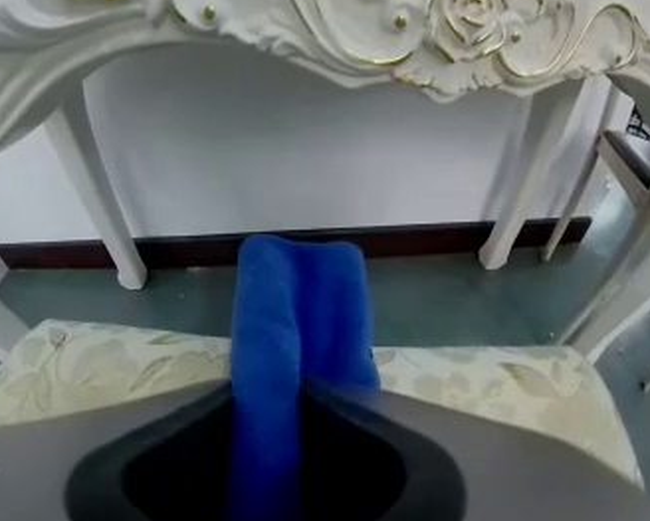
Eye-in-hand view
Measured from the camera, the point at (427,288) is 747 mm away.
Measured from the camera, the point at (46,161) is 475 mm away.
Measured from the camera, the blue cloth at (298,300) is 124 mm away.
